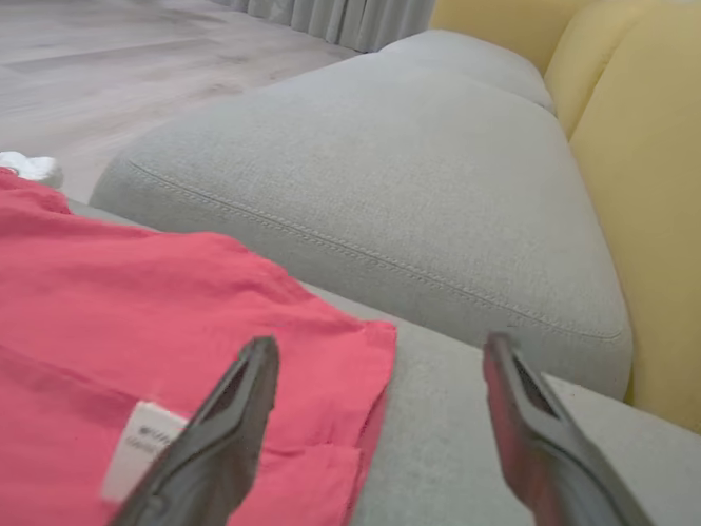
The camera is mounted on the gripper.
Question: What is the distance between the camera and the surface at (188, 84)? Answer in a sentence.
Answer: The camera sees the surface at (188, 84) at a depth of 1.867 m.

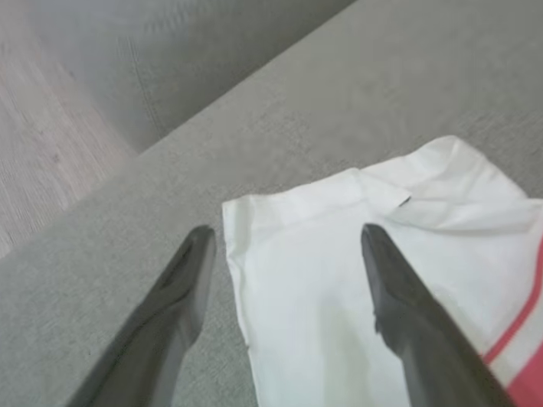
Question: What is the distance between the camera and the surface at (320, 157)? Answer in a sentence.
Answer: The camera sees the surface at (320, 157) at a depth of 0.189 m.

